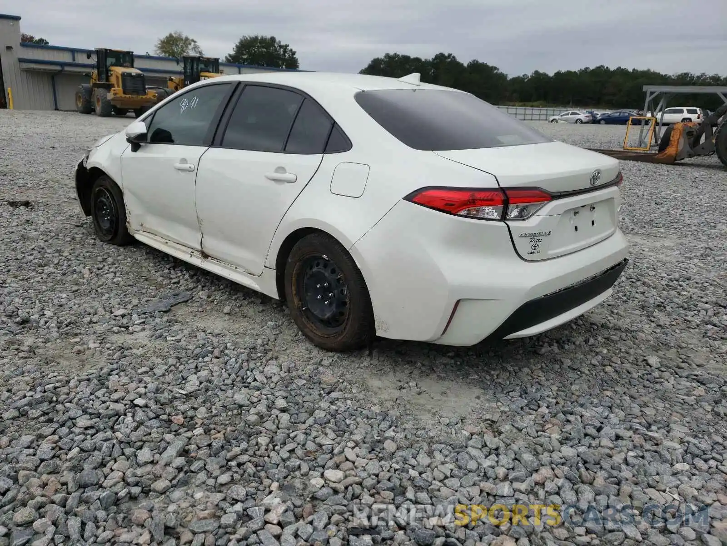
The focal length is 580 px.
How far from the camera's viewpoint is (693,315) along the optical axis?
4.32 metres

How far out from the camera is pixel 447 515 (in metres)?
2.28

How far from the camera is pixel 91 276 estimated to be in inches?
186

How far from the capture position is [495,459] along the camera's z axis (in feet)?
8.54

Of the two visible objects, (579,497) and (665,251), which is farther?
(665,251)

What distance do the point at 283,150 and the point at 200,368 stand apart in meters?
1.40

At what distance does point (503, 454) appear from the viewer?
2629 millimetres

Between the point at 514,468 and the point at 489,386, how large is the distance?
0.73 metres

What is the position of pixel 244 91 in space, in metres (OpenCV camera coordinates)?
(-0.83, -1.26, 4.04)

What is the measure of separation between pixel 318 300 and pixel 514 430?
1348mm

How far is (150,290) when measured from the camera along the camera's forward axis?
4.49 meters

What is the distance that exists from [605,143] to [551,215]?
19048mm

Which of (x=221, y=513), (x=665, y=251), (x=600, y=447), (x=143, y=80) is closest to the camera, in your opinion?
(x=221, y=513)

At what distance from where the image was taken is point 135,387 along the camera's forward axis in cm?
309

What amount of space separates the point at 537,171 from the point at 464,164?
37cm

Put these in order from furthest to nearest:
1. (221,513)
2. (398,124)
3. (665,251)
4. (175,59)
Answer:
(175,59) → (665,251) → (398,124) → (221,513)

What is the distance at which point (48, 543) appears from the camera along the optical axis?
2096mm

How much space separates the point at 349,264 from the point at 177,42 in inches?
2968

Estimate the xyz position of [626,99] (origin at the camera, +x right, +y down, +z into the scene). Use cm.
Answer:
(2920, -1921, 6438)

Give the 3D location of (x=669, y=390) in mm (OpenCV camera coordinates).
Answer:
(1721, 660, 3254)

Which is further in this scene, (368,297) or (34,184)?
(34,184)

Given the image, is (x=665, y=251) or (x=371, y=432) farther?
(x=665, y=251)

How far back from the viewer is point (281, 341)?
12.2 ft
